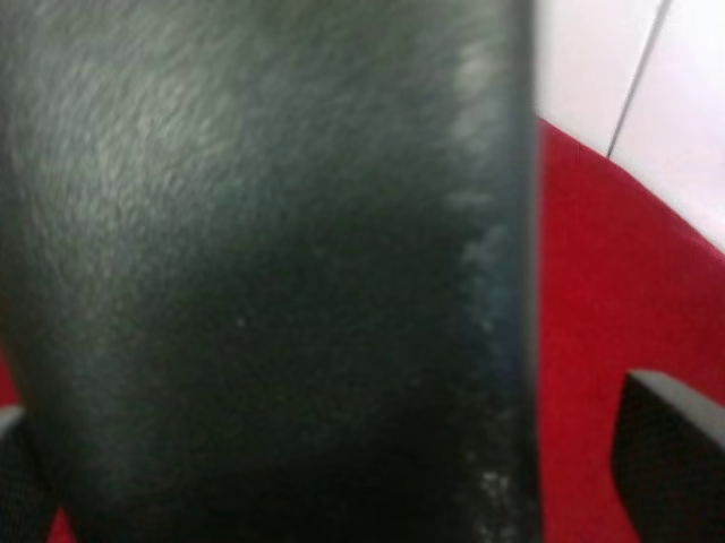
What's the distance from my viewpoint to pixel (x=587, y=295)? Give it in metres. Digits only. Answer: 0.372
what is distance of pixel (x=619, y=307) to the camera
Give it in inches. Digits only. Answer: 14.5
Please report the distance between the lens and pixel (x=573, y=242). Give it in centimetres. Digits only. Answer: 39.2
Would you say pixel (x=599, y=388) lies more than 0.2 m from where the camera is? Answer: yes
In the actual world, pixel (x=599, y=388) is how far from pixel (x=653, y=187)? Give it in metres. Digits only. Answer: 0.141
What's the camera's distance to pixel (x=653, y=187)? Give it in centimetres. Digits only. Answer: 41.4
